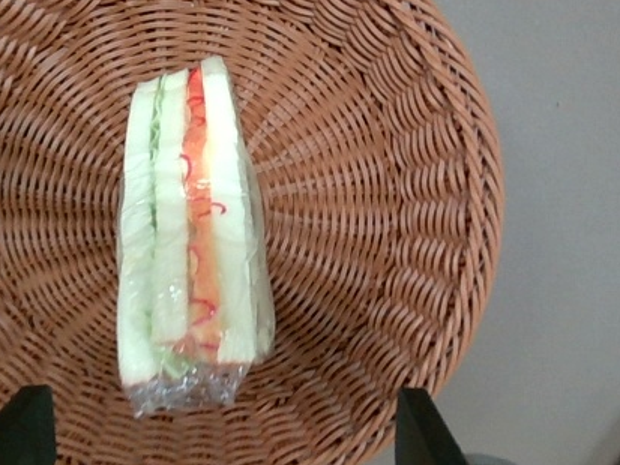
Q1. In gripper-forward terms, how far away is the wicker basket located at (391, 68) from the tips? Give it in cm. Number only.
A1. 13.0

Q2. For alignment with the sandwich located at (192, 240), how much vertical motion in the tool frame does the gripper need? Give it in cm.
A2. 3.2 up

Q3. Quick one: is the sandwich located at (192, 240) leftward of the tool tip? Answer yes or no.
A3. Yes

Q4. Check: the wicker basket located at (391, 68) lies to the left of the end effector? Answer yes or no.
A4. No

